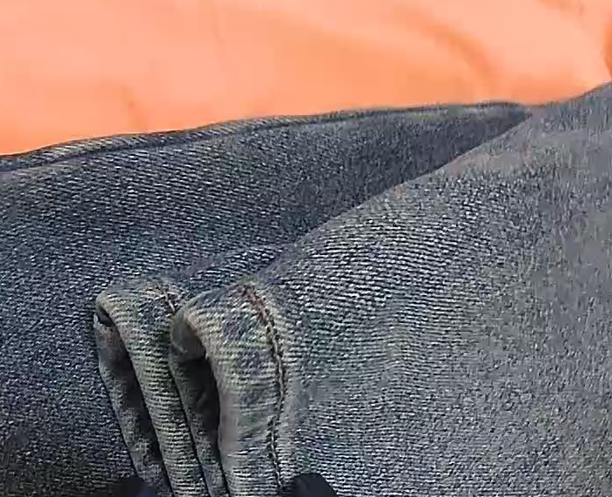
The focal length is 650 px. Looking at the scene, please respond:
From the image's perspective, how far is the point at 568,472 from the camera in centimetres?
14.6

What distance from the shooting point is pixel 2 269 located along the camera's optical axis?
0.445 feet

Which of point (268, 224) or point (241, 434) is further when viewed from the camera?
point (268, 224)

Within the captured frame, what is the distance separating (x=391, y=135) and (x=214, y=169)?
5.0cm

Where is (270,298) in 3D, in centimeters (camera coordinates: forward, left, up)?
(13.2, 0.7, -1.0)

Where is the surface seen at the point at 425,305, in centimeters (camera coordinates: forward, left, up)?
(14.5, -2.7, -1.2)

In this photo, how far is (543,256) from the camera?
16.2 cm

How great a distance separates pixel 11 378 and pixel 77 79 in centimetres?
10.9

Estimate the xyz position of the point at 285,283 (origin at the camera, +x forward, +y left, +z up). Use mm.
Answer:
(135, 4, -7)

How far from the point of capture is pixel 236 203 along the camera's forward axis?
0.158 m

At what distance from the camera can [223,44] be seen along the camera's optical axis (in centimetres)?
22.5

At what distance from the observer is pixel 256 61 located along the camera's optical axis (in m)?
0.226

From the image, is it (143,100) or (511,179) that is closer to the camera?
(511,179)

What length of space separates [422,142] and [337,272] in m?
0.057

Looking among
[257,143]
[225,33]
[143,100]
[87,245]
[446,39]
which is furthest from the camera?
[446,39]

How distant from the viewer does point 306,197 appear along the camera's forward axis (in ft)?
0.536

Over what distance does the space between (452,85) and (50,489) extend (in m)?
0.208

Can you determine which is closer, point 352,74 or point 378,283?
point 378,283

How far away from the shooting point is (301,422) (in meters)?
0.129

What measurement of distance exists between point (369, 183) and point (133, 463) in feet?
0.297

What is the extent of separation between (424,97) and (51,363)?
0.561 feet

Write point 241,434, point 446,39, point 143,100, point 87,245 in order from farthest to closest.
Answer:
point 446,39 → point 143,100 → point 87,245 → point 241,434

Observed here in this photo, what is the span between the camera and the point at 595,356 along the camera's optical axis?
159mm
